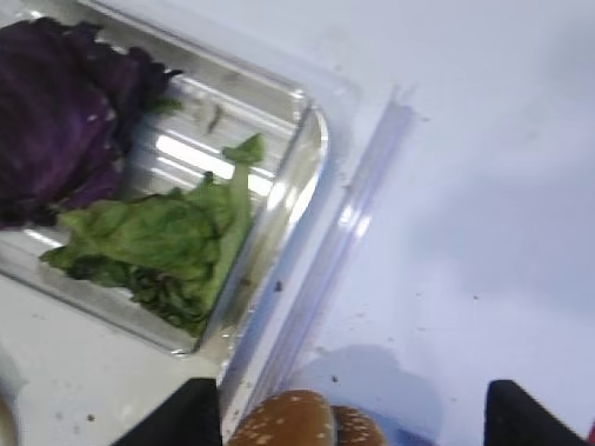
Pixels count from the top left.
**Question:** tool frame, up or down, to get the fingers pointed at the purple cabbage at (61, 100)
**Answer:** Up

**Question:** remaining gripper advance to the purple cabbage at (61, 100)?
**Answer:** ~18.7 centimeters

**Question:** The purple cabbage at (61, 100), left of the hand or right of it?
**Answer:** Left

